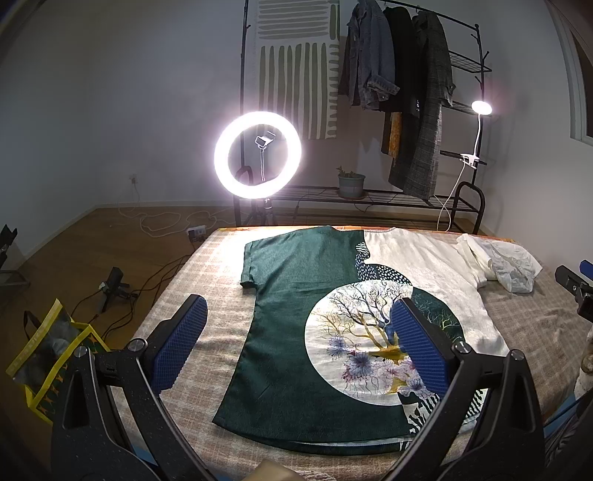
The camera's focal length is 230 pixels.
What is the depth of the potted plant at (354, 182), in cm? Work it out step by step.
Real size ≈ 12.4 cm
Edges: (339, 181), (363, 184)
Size in the image = sqrt((363 - 339)^2 + (184 - 181)^2) = 24 px
Depth = focal length * real size / size in the image = 230 * 12.4 / 24 = 118.8 cm
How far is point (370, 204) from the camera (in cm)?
107.8
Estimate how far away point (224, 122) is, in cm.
127.5
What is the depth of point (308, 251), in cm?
53.5
